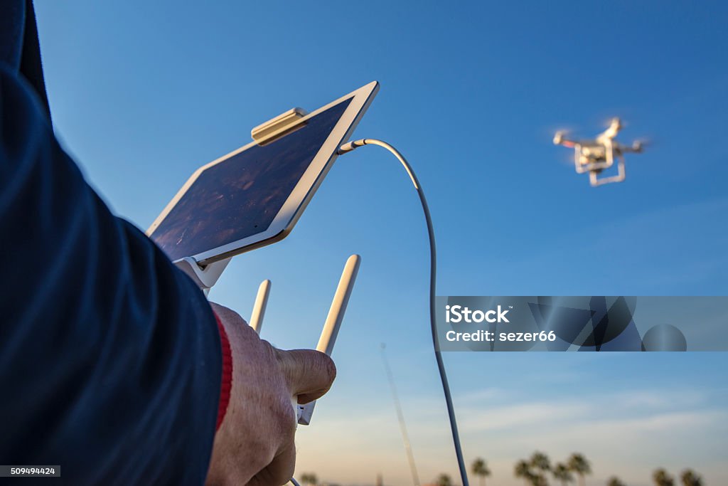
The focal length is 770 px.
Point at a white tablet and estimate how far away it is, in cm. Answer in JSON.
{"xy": [258, 186], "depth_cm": 72.7}
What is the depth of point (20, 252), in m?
0.28
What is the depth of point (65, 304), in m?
0.29
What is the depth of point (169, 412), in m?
0.30
